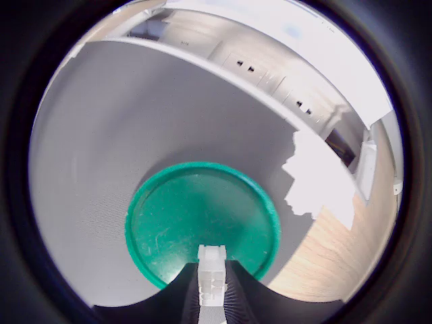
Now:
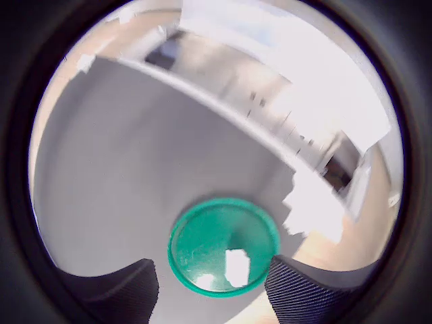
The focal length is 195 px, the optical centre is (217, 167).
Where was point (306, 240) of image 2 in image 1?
[315, 224]
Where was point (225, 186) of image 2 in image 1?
[201, 144]
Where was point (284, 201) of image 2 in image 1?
[284, 167]
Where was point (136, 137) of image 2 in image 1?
[102, 97]
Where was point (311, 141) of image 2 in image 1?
[309, 110]
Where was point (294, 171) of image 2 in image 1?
[296, 129]
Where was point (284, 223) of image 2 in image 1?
[286, 199]
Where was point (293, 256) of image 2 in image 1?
[300, 246]
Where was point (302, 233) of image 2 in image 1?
[310, 214]
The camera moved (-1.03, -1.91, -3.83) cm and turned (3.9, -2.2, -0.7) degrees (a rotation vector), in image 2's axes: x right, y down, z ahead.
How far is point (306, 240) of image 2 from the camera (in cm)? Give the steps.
Match in image 1: (315, 224)
Lens distortion: too large to triangulate
Estimated depth ≈ 14.1 cm
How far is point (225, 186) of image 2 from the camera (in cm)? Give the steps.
Match in image 1: (201, 144)
Lens distortion: small
With the camera's turn undone = (201, 144) rotated by (-3.9, 2.2, 0.7) degrees = (209, 157)
Shift in y = 157 − 186 = -29 px
Pixels from centre = 157 − 167 = -10 px
Depth = (focal length × move down − pixels from centre × move ahead) ÷ shift = (195 × (-1.91) − (-10) × (-3.83)) ÷ (-29) = (-372.45 − 38.3) ÷ (-29) = -410.75 ÷ (-29) = 14.2 cm
